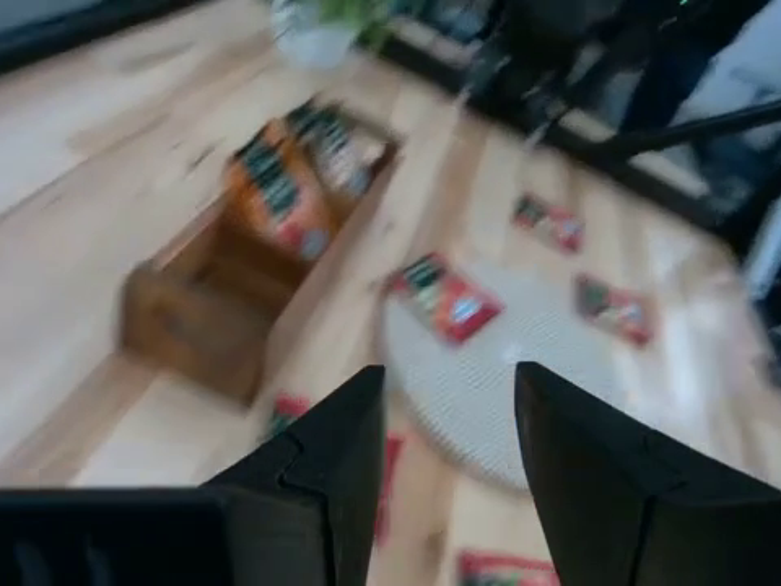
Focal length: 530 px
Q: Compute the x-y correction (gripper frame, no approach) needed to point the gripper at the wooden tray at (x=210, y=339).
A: 10.4 cm to the left / 4.8 cm down
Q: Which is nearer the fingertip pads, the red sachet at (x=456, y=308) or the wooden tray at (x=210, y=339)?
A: wooden tray
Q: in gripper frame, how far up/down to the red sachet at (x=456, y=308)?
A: 8.2 cm down
